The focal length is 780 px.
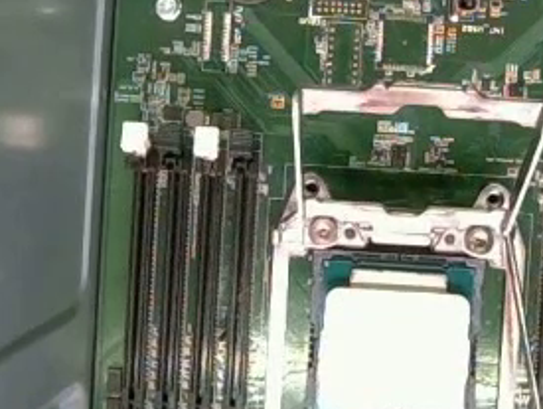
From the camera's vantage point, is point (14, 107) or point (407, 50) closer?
point (14, 107)

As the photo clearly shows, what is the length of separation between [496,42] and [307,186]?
0.072m

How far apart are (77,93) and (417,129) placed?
0.325 feet

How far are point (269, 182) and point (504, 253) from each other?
0.243 feet

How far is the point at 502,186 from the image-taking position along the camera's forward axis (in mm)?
231

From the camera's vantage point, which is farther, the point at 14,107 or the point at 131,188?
the point at 131,188

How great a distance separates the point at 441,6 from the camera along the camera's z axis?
0.752 ft

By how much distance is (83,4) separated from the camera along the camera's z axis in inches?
8.84

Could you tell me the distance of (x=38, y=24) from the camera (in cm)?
19.5

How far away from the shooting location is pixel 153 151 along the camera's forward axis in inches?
9.09

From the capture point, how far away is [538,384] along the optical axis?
23.3cm

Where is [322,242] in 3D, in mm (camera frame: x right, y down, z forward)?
(16, 11, 232)

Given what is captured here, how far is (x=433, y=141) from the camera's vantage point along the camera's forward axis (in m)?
0.232

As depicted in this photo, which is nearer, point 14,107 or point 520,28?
point 14,107

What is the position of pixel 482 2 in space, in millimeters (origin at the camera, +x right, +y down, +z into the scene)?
(64, -61, 227)

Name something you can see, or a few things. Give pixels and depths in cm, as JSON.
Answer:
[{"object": "cpu", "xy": [395, 348], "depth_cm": 23.0}]

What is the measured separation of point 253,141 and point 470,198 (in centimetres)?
6.8

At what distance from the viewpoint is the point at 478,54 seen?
0.751ft
